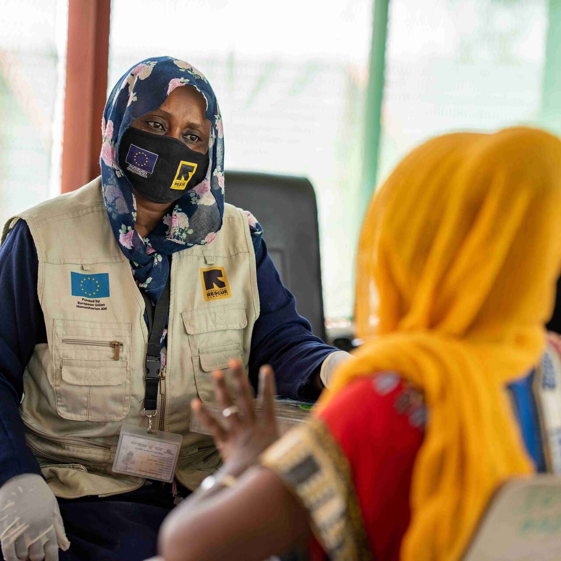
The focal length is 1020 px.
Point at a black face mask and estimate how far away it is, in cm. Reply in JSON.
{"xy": [160, 165], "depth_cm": 166.7}
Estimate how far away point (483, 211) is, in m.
1.096
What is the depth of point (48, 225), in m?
1.650
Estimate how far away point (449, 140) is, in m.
1.147
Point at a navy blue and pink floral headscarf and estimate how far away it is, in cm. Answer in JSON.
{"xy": [119, 189], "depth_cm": 167.4}
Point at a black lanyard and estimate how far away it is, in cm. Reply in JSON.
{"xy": [154, 344], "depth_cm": 165.3}
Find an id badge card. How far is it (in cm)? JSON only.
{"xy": [147, 453], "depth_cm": 161.5}
